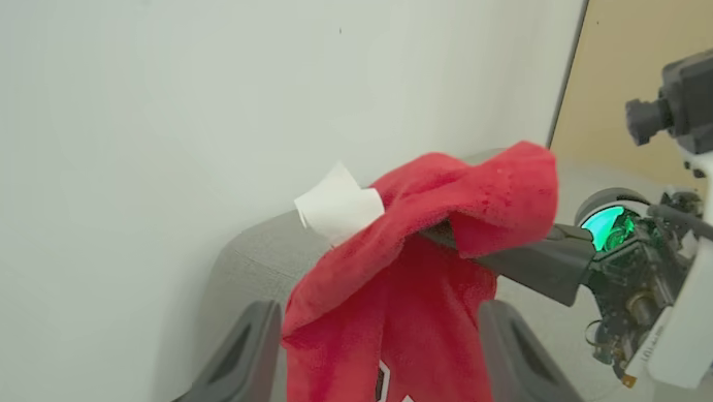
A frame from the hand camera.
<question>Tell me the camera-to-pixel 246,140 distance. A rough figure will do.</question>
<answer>73 centimeters</answer>
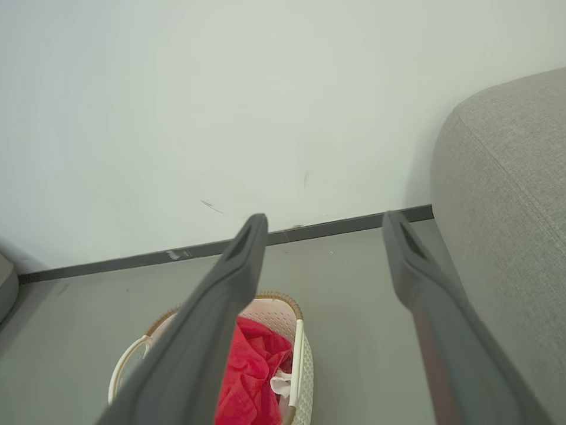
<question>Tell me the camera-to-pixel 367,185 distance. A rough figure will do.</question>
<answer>63 centimeters</answer>
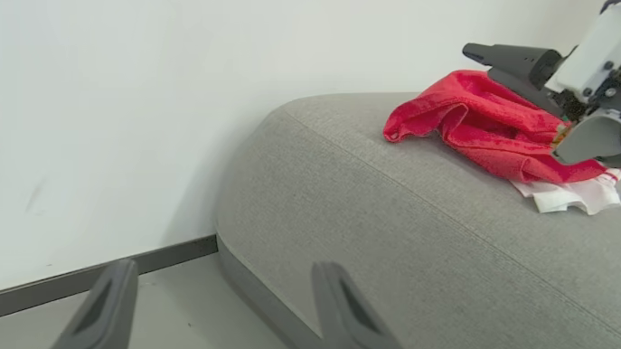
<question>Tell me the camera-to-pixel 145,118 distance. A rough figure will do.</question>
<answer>53 centimeters</answer>
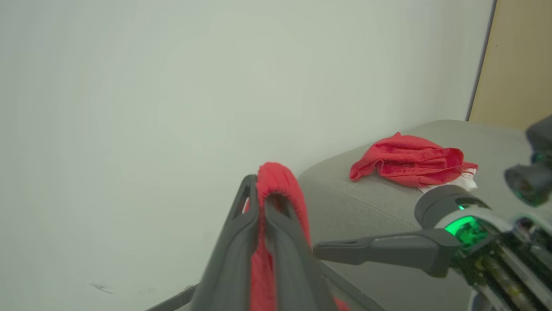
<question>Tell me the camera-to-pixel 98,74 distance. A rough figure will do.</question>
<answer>40 centimeters</answer>
